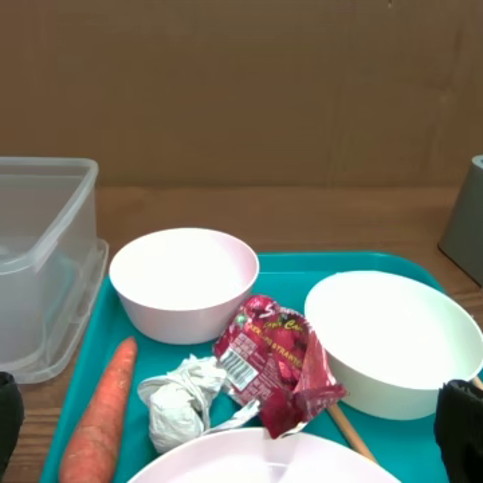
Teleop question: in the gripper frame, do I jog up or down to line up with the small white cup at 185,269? down
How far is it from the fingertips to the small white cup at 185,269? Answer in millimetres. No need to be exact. 310 millimeters
